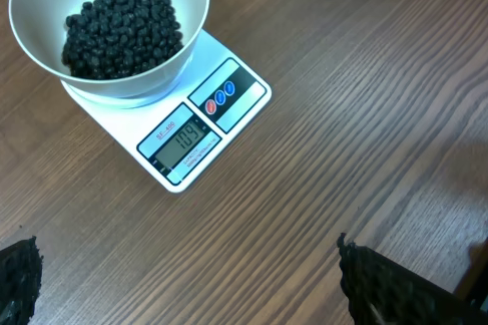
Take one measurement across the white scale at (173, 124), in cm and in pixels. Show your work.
Physical size ≈ 15.0 cm
Edges: (118, 141), (216, 40)
Apparent size = sqrt((216 - 118)^2 + (141 - 40)^2) = 141 px
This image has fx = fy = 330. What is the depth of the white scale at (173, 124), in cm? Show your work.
Distance = focal length * physical size / apparent size = 330 * 15.0 / 141 = 35.1 cm
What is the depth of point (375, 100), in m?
0.361
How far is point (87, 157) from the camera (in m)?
0.336
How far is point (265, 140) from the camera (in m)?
0.345
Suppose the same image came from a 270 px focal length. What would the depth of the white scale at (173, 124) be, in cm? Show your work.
Distance = focal length * physical size / apparent size = 270 * 15.0 / 141 = 28.7 cm
